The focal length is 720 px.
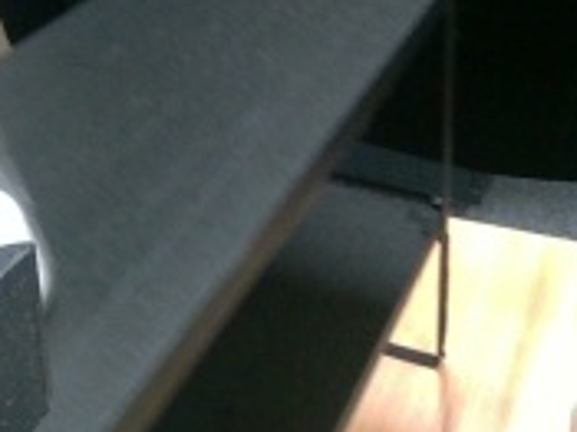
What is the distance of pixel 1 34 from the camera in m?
1.896

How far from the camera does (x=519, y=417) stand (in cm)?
58.2

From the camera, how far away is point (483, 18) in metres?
1.306

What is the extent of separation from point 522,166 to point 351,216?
40.94 inches

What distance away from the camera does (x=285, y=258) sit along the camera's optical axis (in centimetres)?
49.1

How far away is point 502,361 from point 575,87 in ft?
2.788

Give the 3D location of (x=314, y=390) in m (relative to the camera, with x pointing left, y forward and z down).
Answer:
(-0.015, 0.401, 0.098)

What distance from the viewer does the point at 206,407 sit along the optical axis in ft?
1.305

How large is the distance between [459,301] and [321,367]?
0.314 m

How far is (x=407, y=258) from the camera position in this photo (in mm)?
480

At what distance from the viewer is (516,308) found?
67.5cm

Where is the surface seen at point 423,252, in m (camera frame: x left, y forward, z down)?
(-0.092, 0.485, 0.025)

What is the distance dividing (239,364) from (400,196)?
0.190 metres

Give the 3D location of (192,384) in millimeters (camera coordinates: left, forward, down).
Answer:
(55, 411, 97)

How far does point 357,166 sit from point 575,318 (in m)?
0.263

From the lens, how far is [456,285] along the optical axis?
0.710 m

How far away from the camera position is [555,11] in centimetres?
124.8
